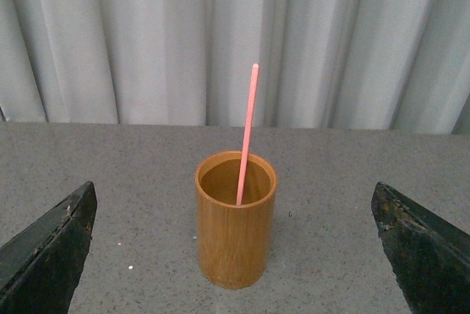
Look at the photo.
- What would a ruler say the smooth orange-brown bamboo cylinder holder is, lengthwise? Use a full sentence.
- The object referred to as the smooth orange-brown bamboo cylinder holder is roughly 14.8 cm long.
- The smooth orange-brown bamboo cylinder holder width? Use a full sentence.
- From the image, the width of the smooth orange-brown bamboo cylinder holder is estimated at 7.3 cm.
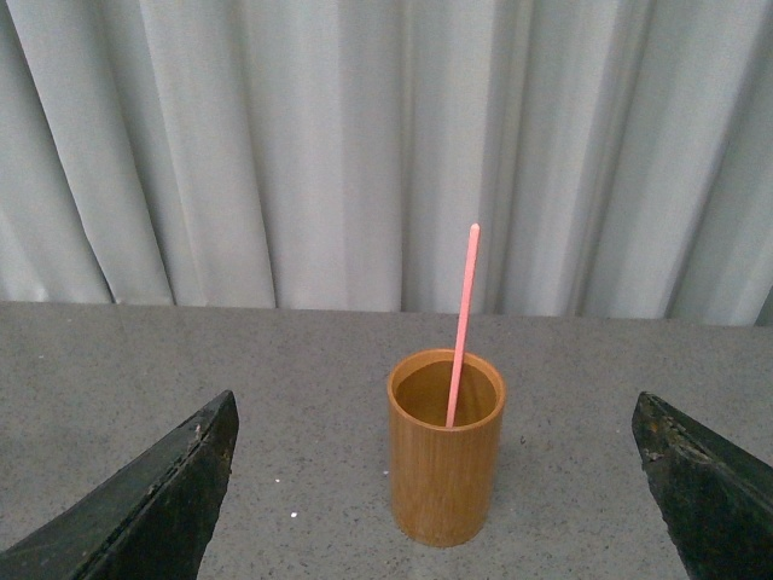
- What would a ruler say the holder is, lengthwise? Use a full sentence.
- The object referred to as the holder is roughly 14.9 cm long.
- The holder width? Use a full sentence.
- From the image, the width of the holder is estimated at 7.3 cm.
